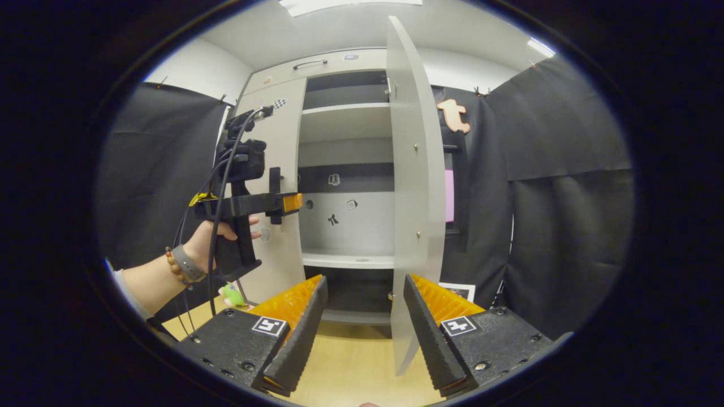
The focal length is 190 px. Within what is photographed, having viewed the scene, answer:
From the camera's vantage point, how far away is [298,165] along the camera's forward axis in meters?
0.71

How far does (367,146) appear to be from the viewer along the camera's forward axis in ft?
2.19

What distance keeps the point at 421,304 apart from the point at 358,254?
0.59 meters

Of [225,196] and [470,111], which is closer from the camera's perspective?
[225,196]

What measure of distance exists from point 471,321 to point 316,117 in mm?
570

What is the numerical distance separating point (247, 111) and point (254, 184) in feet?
0.96

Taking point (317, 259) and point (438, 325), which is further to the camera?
point (317, 259)

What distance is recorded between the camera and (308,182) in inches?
27.89

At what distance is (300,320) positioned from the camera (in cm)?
8.0

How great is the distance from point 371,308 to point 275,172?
552 millimetres

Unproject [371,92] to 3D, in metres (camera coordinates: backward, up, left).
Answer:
(-0.520, 0.463, -0.028)

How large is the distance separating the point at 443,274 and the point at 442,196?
983mm

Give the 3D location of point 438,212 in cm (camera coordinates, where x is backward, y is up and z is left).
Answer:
(-14.3, -0.4, -6.3)

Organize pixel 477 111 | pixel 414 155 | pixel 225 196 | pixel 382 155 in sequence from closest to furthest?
pixel 414 155 → pixel 225 196 → pixel 382 155 → pixel 477 111

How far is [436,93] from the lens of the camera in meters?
0.90

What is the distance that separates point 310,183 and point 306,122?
0.29 m

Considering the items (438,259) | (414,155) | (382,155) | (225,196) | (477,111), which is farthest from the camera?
(477,111)

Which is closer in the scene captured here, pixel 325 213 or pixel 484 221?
pixel 325 213

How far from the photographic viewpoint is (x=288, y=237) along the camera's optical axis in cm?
42.8

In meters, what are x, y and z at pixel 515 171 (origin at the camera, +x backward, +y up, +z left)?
(-0.777, 0.246, -0.901)

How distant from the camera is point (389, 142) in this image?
2.150 feet

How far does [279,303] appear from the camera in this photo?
0.10 metres

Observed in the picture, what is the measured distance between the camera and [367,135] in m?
0.63
